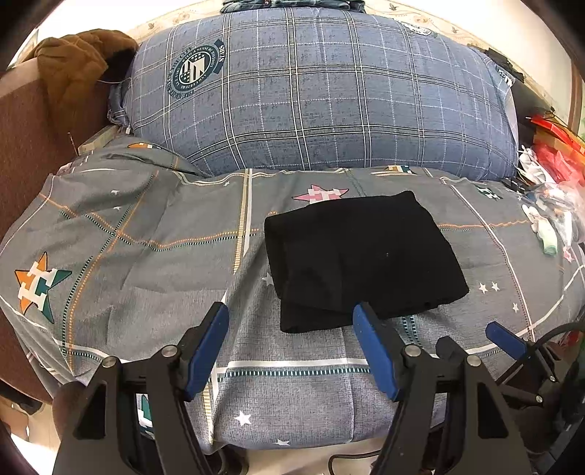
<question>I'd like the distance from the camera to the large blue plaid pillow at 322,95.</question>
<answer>0.413 metres</answer>
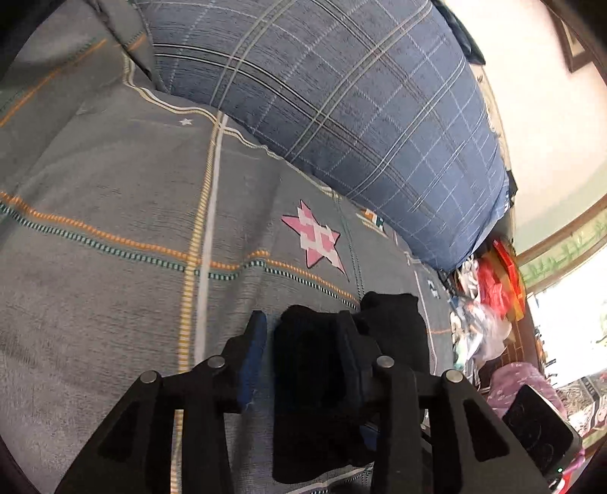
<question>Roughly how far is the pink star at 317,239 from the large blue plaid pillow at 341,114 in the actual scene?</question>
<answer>0.209 metres</answer>
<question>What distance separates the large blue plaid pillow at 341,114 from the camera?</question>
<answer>0.310 metres</answer>
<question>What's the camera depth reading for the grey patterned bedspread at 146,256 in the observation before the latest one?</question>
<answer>0.294 metres</answer>
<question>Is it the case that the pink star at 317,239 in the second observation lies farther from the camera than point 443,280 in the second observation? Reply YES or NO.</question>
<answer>NO</answer>
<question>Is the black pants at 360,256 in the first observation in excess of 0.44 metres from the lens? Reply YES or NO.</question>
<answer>NO</answer>
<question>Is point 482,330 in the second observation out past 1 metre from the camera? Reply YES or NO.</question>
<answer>NO</answer>
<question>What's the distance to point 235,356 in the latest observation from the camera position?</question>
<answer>0.082 metres</answer>
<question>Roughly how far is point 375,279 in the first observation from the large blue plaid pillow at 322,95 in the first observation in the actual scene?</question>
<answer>0.431 metres</answer>
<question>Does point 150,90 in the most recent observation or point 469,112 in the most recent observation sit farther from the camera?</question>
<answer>point 469,112 in the most recent observation</answer>
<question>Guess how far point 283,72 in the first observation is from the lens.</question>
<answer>0.387 metres</answer>
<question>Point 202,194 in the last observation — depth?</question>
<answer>0.184 metres</answer>
